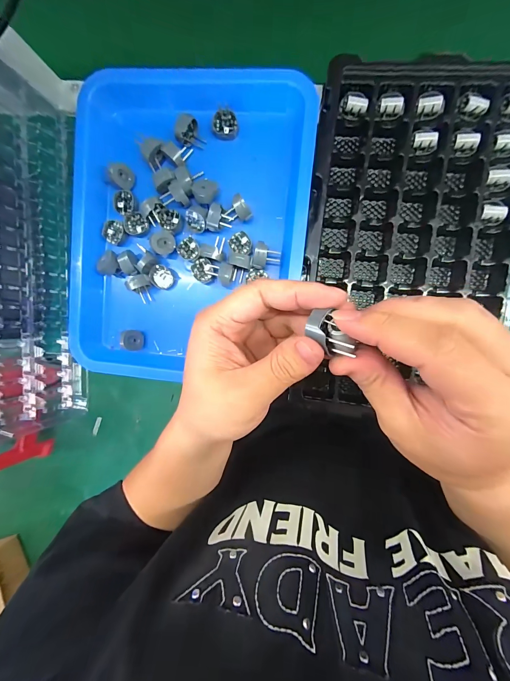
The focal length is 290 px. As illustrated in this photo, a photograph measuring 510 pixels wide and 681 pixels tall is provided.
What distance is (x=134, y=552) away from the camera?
24.2 centimetres

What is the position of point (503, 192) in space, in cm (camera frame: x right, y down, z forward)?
(25.0, -14.9, 29.3)

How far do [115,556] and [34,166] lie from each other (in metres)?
0.395

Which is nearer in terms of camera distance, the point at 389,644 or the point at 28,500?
the point at 389,644

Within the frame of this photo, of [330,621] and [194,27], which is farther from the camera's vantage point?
[194,27]

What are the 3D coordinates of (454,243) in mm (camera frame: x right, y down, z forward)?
(214, -104, 313)

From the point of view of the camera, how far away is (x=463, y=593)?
0.653 feet

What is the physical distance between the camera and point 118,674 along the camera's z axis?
0.159 meters

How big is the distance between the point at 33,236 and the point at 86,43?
0.418 metres

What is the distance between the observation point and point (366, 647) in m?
0.180

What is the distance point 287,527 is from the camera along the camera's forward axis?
0.241 m

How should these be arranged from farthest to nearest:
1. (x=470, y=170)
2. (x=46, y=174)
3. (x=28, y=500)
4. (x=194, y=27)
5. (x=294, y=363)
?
1. (x=28, y=500)
2. (x=194, y=27)
3. (x=46, y=174)
4. (x=470, y=170)
5. (x=294, y=363)

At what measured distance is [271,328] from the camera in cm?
20.7

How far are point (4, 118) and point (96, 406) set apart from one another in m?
1.107

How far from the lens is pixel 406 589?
20.6 cm

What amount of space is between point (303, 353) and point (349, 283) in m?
0.177

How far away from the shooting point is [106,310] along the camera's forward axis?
37.1 centimetres

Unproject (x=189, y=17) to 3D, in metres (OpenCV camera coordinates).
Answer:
(-0.130, -0.644, 0.581)

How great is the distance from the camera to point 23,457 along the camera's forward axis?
1.151 meters

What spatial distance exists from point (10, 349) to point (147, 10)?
66.0 centimetres

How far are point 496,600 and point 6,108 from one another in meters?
0.576

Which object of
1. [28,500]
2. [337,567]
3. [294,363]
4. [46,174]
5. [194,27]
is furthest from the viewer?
[28,500]

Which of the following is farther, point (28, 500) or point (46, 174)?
point (28, 500)
